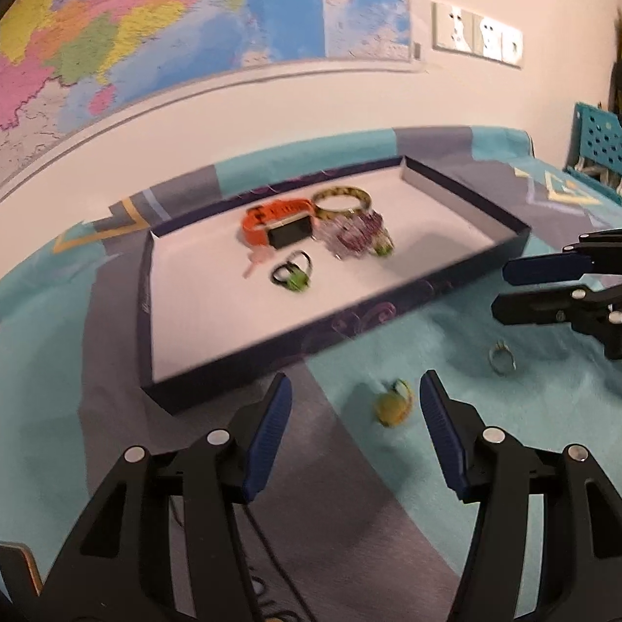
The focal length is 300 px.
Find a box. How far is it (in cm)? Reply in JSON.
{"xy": [215, 329], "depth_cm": 18.5}
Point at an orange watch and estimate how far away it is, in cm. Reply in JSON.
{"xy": [277, 224], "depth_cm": 22.9}
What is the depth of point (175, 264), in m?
0.237
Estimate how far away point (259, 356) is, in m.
0.148
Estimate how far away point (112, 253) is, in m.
0.278
